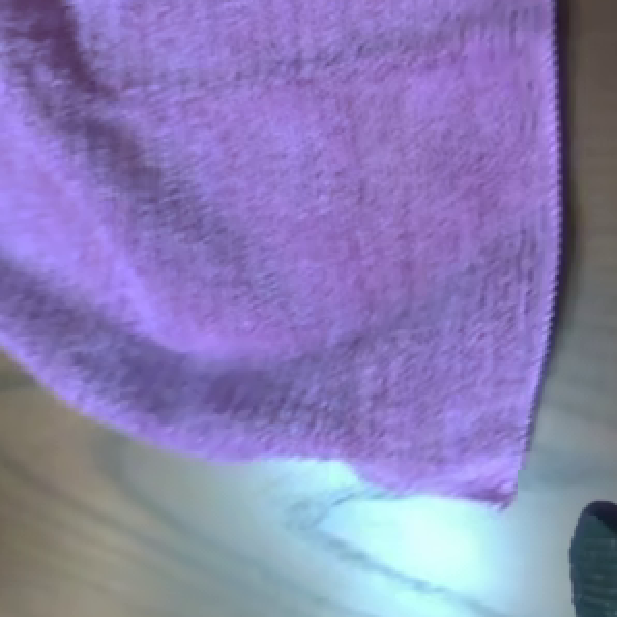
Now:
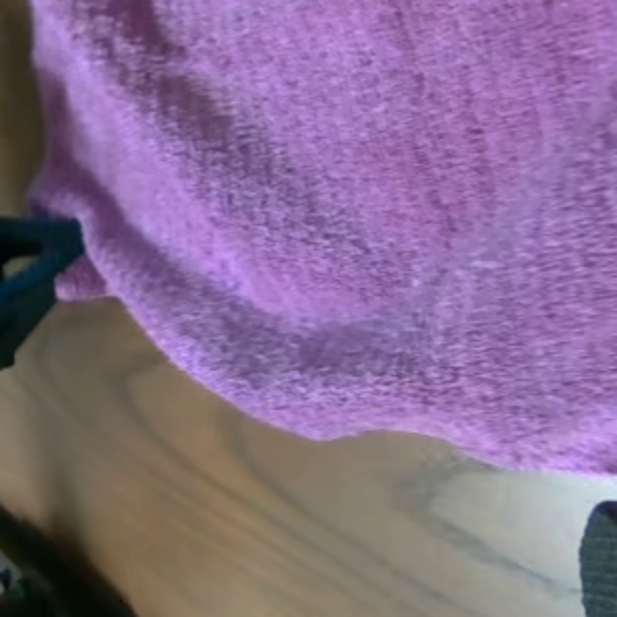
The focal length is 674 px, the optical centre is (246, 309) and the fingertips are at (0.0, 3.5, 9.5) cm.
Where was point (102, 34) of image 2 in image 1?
[24, 59]
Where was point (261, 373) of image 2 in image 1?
[171, 409]
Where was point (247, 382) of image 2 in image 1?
[155, 416]
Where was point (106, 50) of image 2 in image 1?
[27, 77]
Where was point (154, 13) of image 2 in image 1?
[79, 47]
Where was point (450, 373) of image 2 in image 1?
[378, 431]
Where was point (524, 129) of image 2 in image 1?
[449, 244]
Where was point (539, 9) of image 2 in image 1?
[474, 159]
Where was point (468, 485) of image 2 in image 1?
[358, 509]
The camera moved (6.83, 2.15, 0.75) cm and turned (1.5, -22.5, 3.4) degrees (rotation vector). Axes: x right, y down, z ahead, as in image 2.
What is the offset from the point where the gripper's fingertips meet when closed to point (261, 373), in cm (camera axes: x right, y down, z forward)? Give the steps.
In image 1: (171, 409)
Lens distortion: small
Without the rotation = (171, 409) rotated by (-1.5, 22.5, -3.4) degrees = (448, 428)
Shift in x = 448 - 261 = 187 px
Pixels from centre = 448 - 246 = 202 px
Depth = (focal length * move right - pixels from centre * move ahead) / shift = (674 * 6.83 - 202 * 0.75) / 187 = (4603.42 - 151.5) / 187 = 4451.92 / 187 = 23.8 cm
Right of the camera = (x - centre x) * depth / focal length = (261 - 246) * 23.8 / 674 = 0.5 cm
Down from the camera = (y - centre y) * depth / focal length = (373 - 309) * 23.8 / 674 = 2.3 cm
From the fingertips = (right, down, depth) - fingertips = (0.5, 2.3, 23.8) - (0.0, 3.5, 9.5) = (0.5, -1.2, 14.3) cm
Is that point where the fingertips would close? no
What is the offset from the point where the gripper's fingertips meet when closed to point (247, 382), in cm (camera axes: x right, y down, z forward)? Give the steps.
In image 1: (155, 416)
Lens distortion: small
Without the rotation = (155, 416) rotated by (-1.5, 22.5, -3.4) degrees = (432, 435)
Shift in x = 432 - 247 = 185 px
Pixels from centre = 432 - 246 = 186 px
Depth = (focal length * move right - pixels from centre * move ahead) / shift = (674 * 6.83 - 186 * 0.75) / 185 = (4603.42 - 139.5) / 185 = 4463.92 / 185 = 24.1 cm
Right of the camera = (x - centre x) * depth / focal length = (247 - 246) * 24.1 / 674 = 0.0 cm
Down from the camera = (y - centre y) * depth / focal length = (382 - 309) * 24.1 / 674 = 2.6 cm
From the fingertips = (right, down, depth) - fingertips = (0.0, 2.6, 24.1) - (0.0, 3.5, 9.5) = (0.0, -0.9, 14.6) cm
Is that point where the fingertips would close? no
